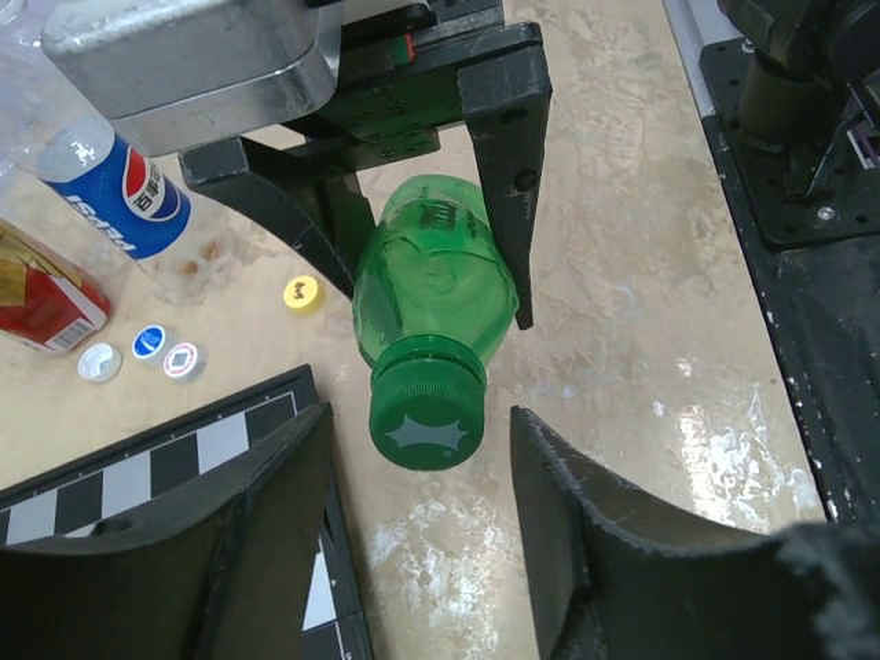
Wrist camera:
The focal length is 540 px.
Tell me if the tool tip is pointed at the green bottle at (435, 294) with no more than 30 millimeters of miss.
Yes
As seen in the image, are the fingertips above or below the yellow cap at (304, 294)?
In the image, the fingertips are below the yellow cap at (304, 294).
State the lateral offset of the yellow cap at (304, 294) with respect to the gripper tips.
9.9 centimeters to the left, more or less.
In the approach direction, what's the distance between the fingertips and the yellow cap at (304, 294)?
Roughly 21.2 centimeters ahead of the tips.
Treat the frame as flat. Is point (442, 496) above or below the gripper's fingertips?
Point (442, 496) appears below the gripper's fingertips in the frame.
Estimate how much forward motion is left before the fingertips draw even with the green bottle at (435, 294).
Looks like 3.7 centimeters.
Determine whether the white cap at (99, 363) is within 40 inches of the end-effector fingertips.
Yes
